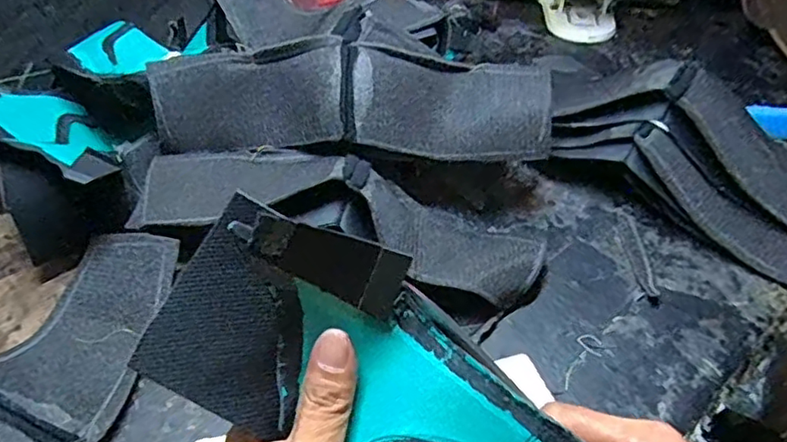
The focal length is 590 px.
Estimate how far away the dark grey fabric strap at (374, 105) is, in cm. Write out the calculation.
Edge pixels: (150, 90), (551, 103)
Real span ≈ 32.4 cm
Span in pixels = sqrt((551 - 150)^2 + (103 - 90)^2) = 401 px
Distance from the camera = focal length * real span / span in pixels = 590 * 32.4 / 401 = 47.7 cm
